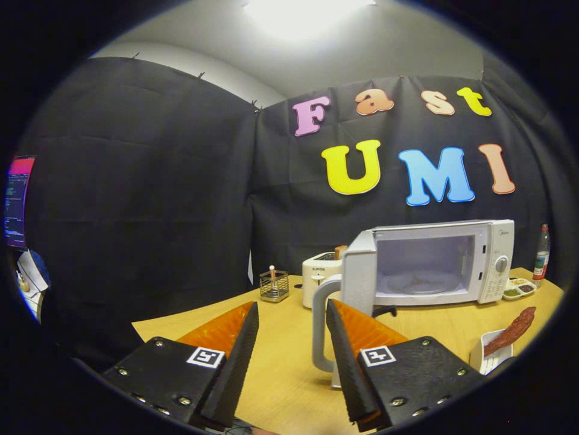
(1) Let me know whether the wooden table near (289, 362) is farther from the camera than 140 mm. Answer yes or no.
Solution: yes
(2) For the spot at (427, 111) and the white toaster near (319, 271), which is farther from the camera?
Solution: the spot at (427, 111)
(3) How much distance separates the camera from the spot at (330, 230)? A rough figure will do.
Solution: around 973 mm
